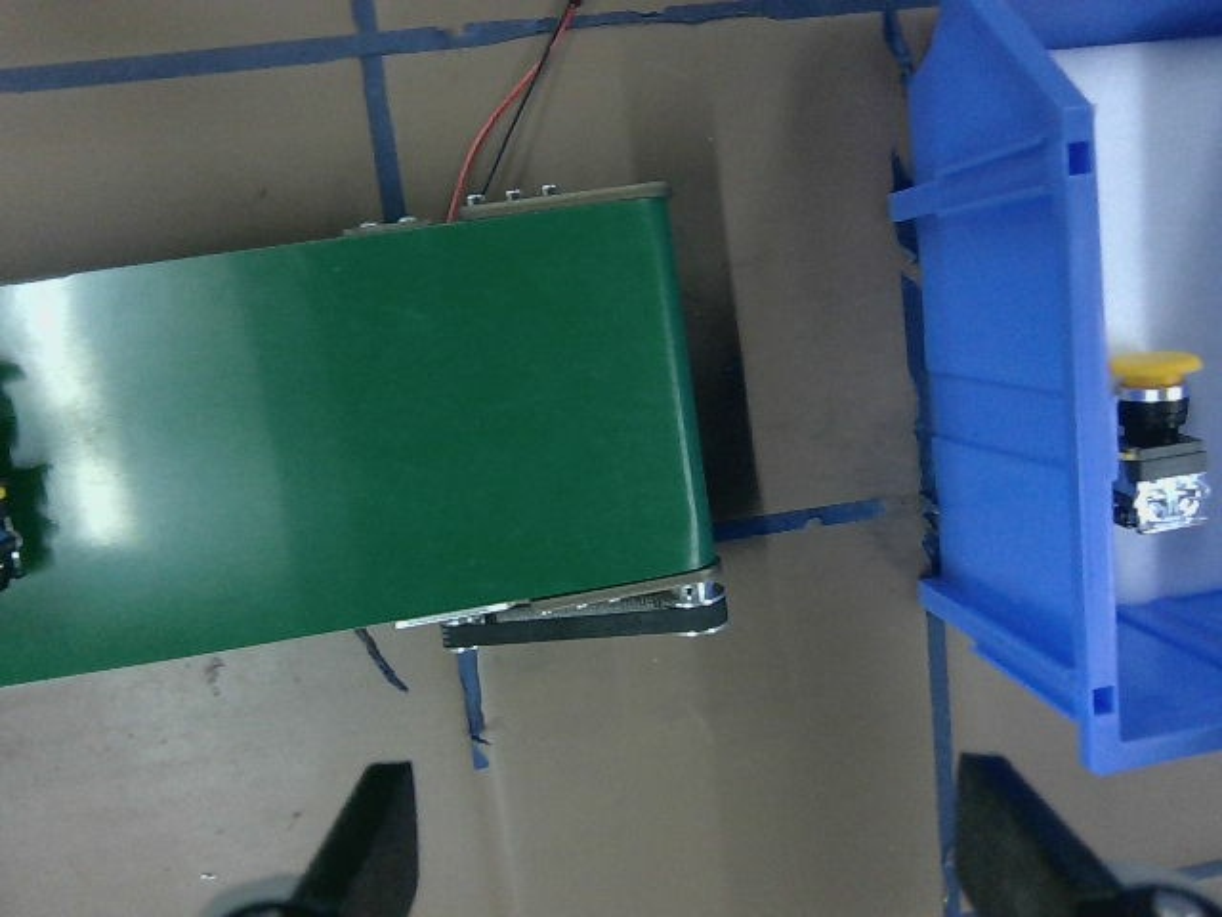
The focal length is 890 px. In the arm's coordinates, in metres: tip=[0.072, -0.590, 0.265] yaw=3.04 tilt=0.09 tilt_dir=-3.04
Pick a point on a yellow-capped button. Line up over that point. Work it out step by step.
Yellow-capped button: pixel (1159, 367)
Spot straight below the gripper: (600, 557)
Gap right in the picture ≈ 0.253 m
Gap up in the picture ≈ 0.071 m
Picture right, in the arm's axes = (cos(yaw), sin(yaw)) = (cos(3.04), sin(3.04)) = (-0.995, 0.101)
Picture up, in the arm's axes = (-sin(yaw), cos(yaw)) = (-0.101, -0.995)
Move = gap right · picture right + gap up · picture up = 0.253 · (-0.995, 0.101) + 0.071 · (-0.101, -0.995) = (-0.259, -0.045) m
Goal = tip + move = (0.072, -0.590) + (-0.259, -0.045) = (-0.187, -0.635) m
Length of the move = √((-0.259)² + (-0.045)²) = 0.263 m
Lined up to begin with (within 0.02 m)? 0.263 ≥ 0.02, so no
